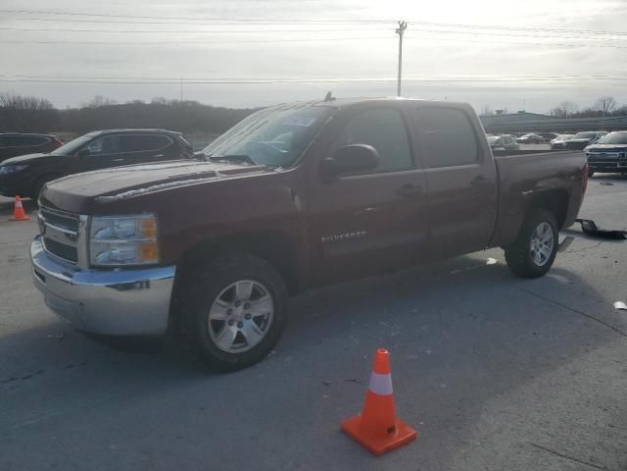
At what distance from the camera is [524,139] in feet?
203

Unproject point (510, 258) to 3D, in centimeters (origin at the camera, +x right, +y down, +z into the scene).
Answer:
(220, 26, 638)

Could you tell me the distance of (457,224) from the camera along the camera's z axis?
17.8 ft

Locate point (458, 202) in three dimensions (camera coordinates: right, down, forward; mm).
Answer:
(1367, -310, 5398)

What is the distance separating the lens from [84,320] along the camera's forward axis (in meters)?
3.64

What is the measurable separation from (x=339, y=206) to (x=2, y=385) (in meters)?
2.71

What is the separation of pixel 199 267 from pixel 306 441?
4.63 ft

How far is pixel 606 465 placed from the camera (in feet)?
9.95

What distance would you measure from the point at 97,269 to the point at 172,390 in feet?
3.09

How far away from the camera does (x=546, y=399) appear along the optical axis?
3721 millimetres

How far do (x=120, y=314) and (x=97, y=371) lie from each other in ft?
2.57

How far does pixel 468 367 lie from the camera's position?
419 cm

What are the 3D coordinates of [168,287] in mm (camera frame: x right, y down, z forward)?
(-931, 332, 3680)

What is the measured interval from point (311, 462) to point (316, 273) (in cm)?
175

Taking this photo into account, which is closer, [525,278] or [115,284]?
[115,284]

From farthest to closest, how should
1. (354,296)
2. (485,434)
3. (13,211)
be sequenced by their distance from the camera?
(13,211) > (354,296) > (485,434)

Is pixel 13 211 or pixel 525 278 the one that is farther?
pixel 13 211

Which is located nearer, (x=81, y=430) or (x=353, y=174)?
(x=81, y=430)

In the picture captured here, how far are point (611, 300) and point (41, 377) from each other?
17.3 feet

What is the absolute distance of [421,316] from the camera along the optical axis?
527 centimetres

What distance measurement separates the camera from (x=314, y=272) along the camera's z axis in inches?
178

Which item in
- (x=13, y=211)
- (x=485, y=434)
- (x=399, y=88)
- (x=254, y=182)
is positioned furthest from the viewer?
(x=399, y=88)

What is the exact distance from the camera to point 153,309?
12.0 feet
